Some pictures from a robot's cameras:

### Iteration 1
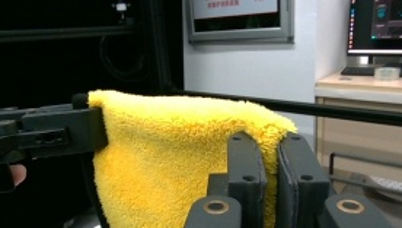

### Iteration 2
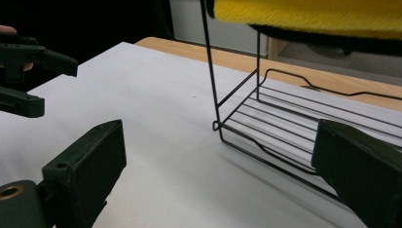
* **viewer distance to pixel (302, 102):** 35 centimeters
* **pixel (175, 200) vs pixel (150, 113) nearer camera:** pixel (175, 200)
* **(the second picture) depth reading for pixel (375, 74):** 132 centimeters
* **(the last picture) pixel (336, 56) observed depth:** 153 centimeters
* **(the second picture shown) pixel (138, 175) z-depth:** 29 centimeters
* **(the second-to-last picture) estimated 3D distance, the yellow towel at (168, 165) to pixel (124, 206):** 4 centimeters
